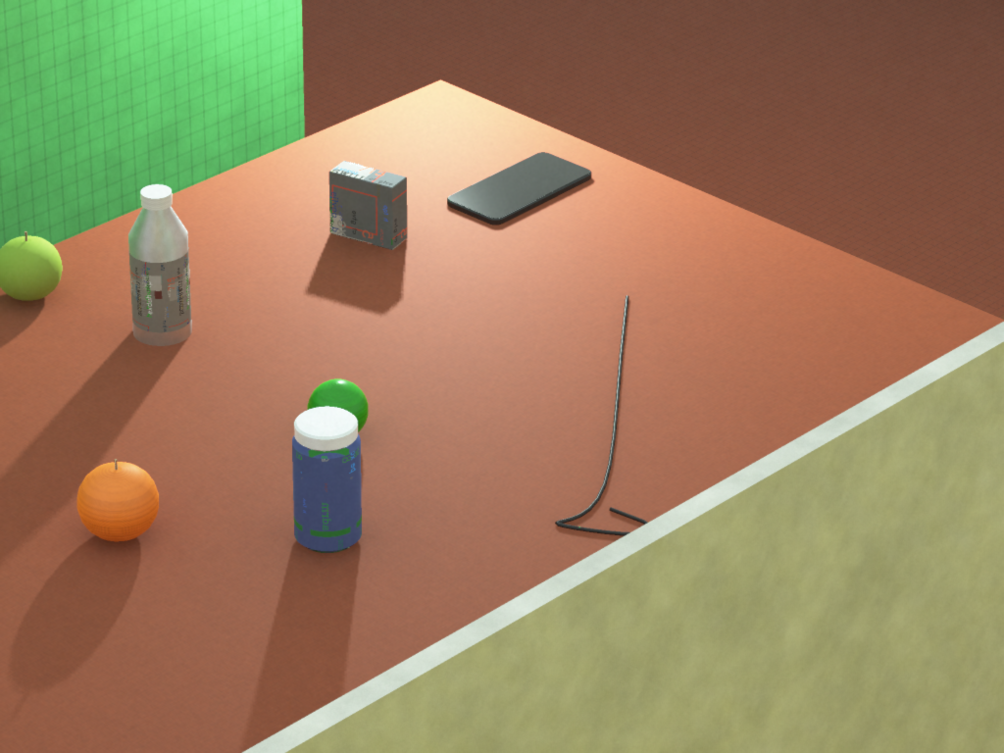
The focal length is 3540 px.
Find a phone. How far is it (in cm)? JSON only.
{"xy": [519, 188], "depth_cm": 375.3}
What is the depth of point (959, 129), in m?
5.32
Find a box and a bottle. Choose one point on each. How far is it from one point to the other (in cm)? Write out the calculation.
Box: at (368, 205), depth ≈ 363.7 cm
Bottle: at (159, 272), depth ≈ 342.8 cm
Difference in the image plane ≈ 20.8 cm
Depth difference = 363.7 - 342.8 = 20.9 cm
Straight-line distance = √(difference in the image plane² + depth difference²) = √(20.8² + 20.9²) = 29.5 cm
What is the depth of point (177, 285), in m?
3.44
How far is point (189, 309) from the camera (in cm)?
347.5
